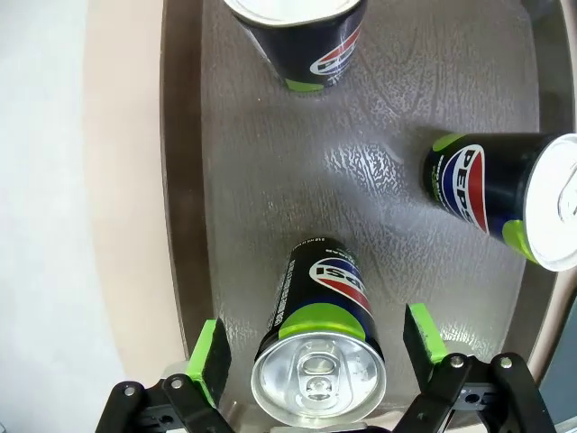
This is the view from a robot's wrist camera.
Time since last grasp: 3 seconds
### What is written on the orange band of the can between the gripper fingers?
The band is green, not orange.

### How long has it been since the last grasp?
It has been 3 seconds since the last grasp.

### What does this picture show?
Three dark Pepsi cans with lime green bands are in a greyish metallic tray, with a black gripper with green-lined fingers at the bottom of the view.

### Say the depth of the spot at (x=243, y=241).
about 227mm

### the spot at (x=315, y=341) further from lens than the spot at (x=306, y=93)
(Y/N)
N

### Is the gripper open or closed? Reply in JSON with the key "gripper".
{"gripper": "open"}

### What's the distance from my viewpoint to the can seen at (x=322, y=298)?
about 133mm

